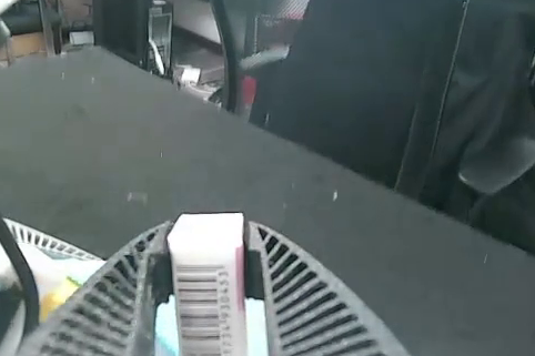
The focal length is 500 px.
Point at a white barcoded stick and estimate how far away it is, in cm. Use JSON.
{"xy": [208, 307], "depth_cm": 12.5}
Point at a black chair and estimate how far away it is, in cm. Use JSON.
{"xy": [354, 63], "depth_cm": 65.9}
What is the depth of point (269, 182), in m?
0.468
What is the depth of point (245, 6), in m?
0.750
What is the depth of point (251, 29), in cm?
76.7
